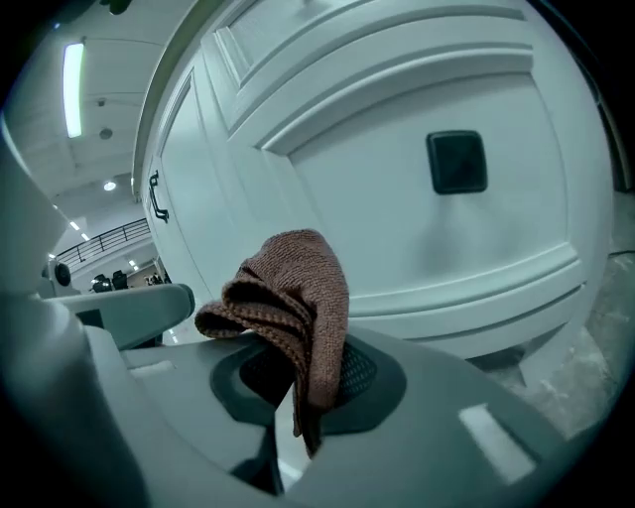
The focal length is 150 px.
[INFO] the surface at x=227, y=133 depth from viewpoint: 4 in
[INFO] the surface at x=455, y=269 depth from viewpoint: 3 in
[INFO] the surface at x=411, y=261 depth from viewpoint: 4 in
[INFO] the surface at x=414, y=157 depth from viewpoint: 3 in
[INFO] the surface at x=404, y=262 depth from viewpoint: 4 in
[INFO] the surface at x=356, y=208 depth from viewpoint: 4 in
